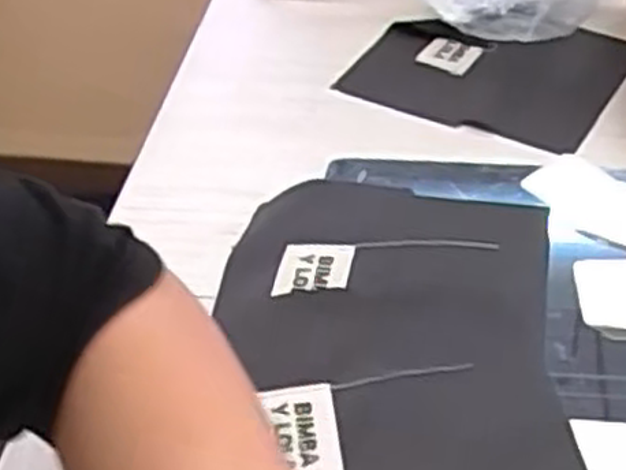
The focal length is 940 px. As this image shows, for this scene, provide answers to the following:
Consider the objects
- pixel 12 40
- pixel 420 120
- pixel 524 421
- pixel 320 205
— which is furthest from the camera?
pixel 12 40

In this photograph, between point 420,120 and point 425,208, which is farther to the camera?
point 420,120

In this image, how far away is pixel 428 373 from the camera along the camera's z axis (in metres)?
0.408

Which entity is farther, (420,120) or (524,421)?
(420,120)

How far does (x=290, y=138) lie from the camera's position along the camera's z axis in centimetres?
57.9

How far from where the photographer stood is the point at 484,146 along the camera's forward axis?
1.773ft

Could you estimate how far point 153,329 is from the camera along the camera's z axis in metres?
0.322

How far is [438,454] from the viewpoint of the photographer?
0.381m

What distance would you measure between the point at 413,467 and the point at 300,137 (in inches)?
10.08

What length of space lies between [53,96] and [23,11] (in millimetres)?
80

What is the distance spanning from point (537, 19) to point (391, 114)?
0.384ft

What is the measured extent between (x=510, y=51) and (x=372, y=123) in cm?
10.8

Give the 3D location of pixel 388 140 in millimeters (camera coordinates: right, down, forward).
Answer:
(45, -56, 551)

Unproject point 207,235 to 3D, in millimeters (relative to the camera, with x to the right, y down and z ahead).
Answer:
(-56, 0, 513)

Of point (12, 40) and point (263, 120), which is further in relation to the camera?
point (12, 40)

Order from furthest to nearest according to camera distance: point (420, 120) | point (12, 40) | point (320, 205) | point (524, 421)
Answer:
point (12, 40)
point (420, 120)
point (320, 205)
point (524, 421)

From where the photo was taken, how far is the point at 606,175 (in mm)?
496

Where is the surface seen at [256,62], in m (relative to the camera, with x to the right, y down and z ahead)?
(-0.037, -0.117, 0.644)

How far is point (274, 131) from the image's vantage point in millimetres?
587

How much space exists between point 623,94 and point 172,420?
417 mm

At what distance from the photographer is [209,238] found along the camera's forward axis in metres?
0.513

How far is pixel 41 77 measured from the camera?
89.8 cm

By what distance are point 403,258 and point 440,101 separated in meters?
0.167
